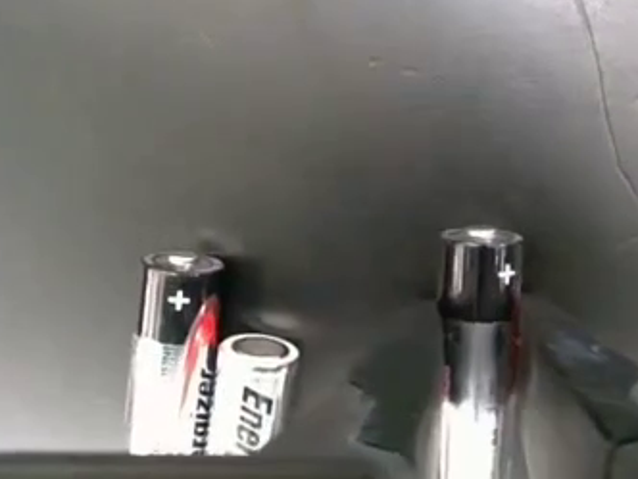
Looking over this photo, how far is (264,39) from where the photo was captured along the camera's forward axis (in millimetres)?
99

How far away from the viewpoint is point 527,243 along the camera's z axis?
0.319ft

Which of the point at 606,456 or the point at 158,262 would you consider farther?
the point at 158,262

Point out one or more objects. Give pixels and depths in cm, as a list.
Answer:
- silvery battery (471, 351): 9.9 cm

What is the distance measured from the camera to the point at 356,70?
0.320ft

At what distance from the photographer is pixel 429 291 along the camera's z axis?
103mm

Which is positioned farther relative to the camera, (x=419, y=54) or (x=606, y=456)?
(x=419, y=54)

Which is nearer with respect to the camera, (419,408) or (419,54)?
(419,408)

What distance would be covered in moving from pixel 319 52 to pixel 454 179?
0.029m

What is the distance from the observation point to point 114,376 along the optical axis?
0.118 metres

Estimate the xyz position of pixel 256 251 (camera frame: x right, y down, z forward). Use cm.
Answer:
(-1.0, 0.2, 10.6)

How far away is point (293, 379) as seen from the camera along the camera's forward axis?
0.355ft

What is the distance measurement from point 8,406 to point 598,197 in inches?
4.36

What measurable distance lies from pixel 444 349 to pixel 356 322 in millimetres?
18

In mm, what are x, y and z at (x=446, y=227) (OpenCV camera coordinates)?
(21, -2, 100)

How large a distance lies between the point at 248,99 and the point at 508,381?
0.063m

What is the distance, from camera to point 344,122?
99 millimetres

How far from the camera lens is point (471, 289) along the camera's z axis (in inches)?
3.80
